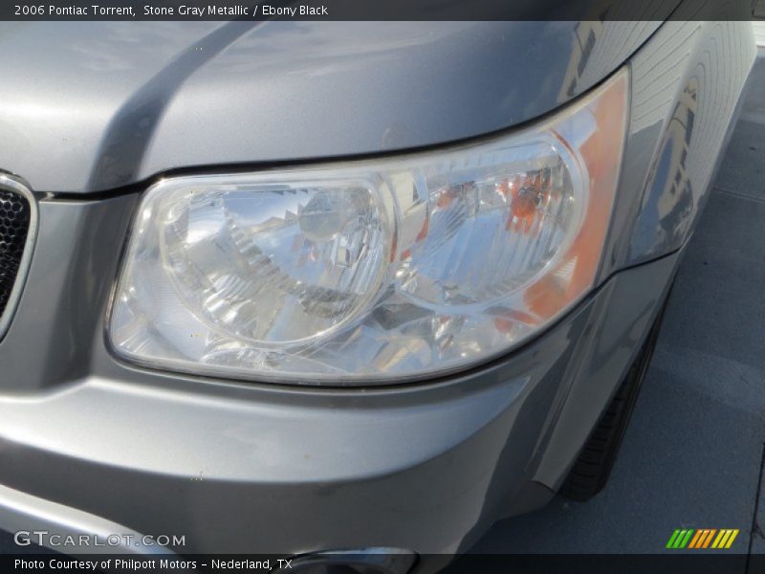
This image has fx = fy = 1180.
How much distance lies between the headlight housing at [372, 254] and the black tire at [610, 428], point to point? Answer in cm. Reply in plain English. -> The black tire at [610, 428] lies at a distance from the headlight housing at [372, 254] of about 50.0 centimeters.
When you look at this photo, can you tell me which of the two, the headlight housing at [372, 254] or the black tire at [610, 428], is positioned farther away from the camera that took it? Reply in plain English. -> Ranking the headlight housing at [372, 254] and the black tire at [610, 428] by depth, the farther comes out as the black tire.
